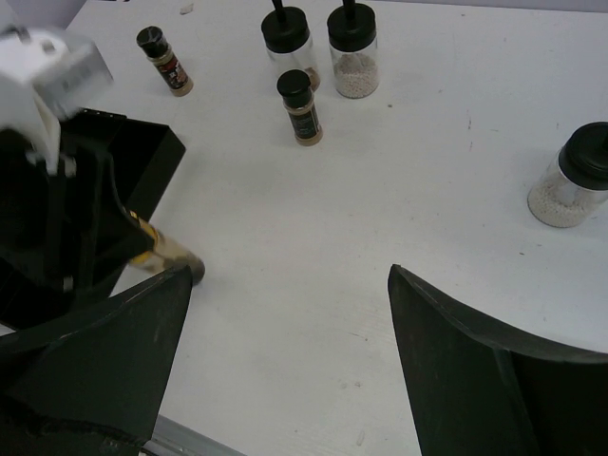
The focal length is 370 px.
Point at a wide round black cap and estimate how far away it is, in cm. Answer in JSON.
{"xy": [583, 156], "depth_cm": 33.8}
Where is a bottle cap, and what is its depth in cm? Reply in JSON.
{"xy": [351, 23], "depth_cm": 46.0}
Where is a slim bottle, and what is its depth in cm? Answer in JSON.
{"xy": [150, 38], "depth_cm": 53.4}
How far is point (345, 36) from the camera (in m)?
0.464
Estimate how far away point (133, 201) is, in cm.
49.7
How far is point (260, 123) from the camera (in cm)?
56.9
